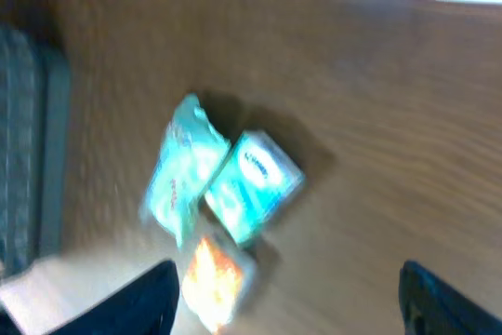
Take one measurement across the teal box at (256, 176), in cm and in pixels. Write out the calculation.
Actual size: about 7.8 cm
Opposite edges: (219, 219), (281, 149)
Size in pixels = sqrt((281 - 219)^2 + (219 - 149)^2) = 94 px
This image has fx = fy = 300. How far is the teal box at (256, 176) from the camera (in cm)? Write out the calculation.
Distance = focal length * actual size / size in pixels = 300 * 7.8 / 94 = 24.9 cm
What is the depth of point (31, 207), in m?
0.412
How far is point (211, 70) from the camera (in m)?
0.282
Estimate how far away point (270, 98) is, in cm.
25.2
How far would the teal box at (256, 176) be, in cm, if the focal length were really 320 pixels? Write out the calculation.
Distance = focal length * actual size / size in pixels = 320 * 7.8 / 94 = 26.6 cm
